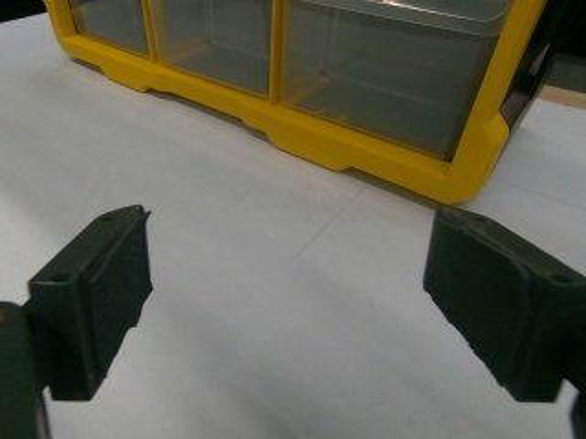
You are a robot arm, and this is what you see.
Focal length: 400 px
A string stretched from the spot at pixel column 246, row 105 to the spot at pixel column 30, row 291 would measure 22 centimeters.
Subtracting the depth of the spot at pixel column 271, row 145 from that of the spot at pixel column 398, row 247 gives -7 centimeters.
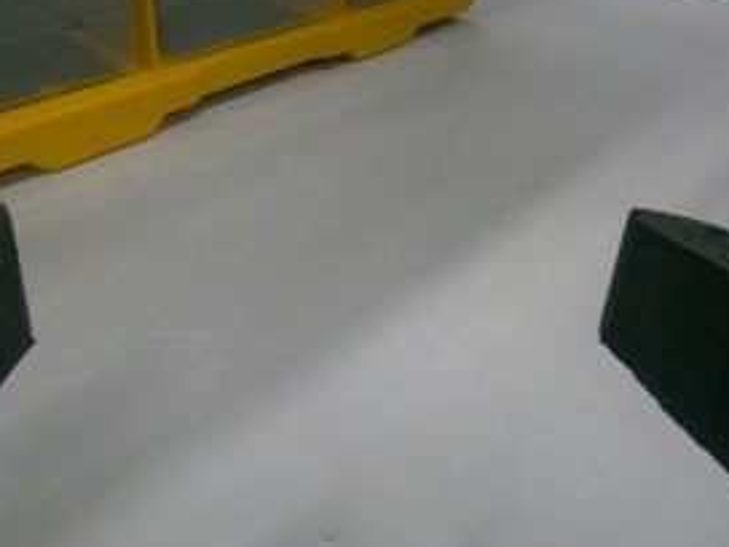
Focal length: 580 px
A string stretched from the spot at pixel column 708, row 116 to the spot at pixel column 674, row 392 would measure 32 centimeters.
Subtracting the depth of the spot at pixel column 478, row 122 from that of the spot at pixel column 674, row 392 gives -23 centimeters.
